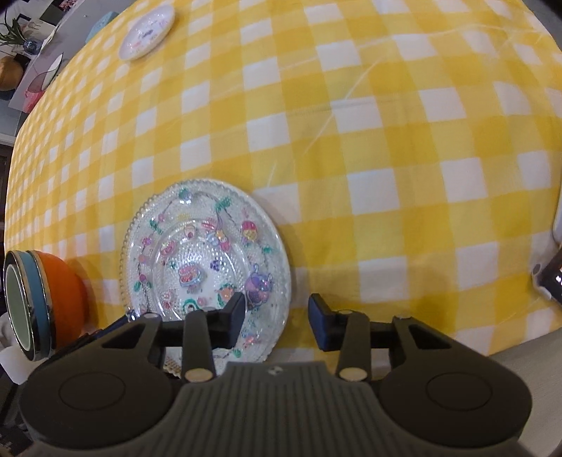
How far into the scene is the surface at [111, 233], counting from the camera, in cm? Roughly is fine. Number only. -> 23
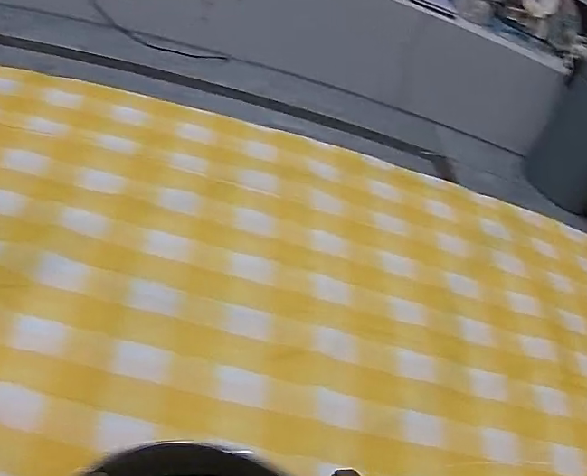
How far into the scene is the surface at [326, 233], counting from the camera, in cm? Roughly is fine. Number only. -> 55
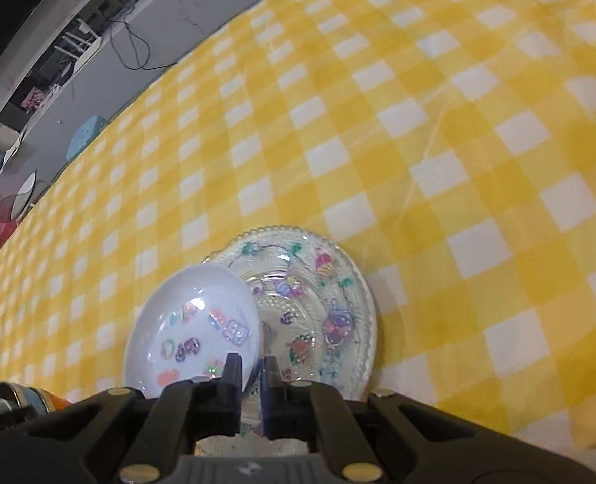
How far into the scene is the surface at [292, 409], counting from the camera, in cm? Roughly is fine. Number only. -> 9
